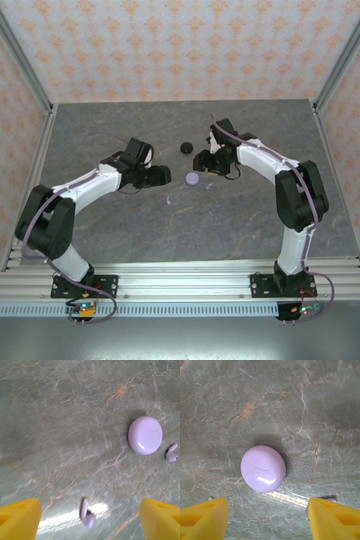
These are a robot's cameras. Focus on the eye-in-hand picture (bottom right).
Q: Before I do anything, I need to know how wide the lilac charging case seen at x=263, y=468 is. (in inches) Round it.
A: 2 inches
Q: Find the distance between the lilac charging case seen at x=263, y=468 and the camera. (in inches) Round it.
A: 6 inches
